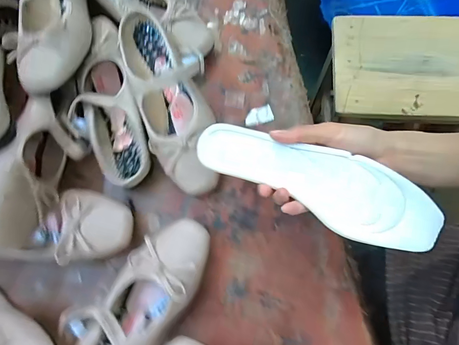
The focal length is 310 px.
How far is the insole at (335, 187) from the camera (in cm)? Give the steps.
Endpoints: (211, 125), (438, 238)
Real span ≈ 24.6 cm
Apparent span = √((438 - 211)² + (238 - 125)²) = 254 px
Depth = focal length · real span / apparent span = 310 · 24.6 / 254 = 30.0 cm
